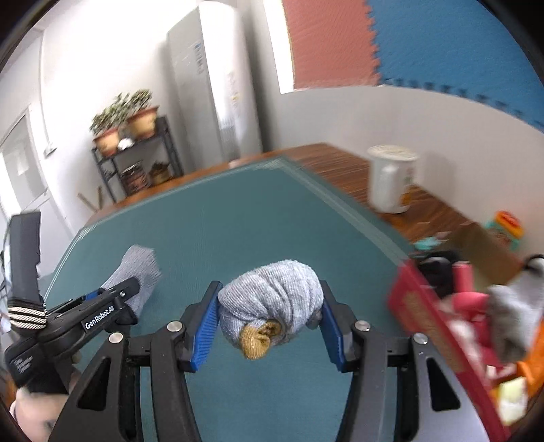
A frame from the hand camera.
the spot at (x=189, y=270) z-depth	28.3cm.
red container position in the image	(x=417, y=306)
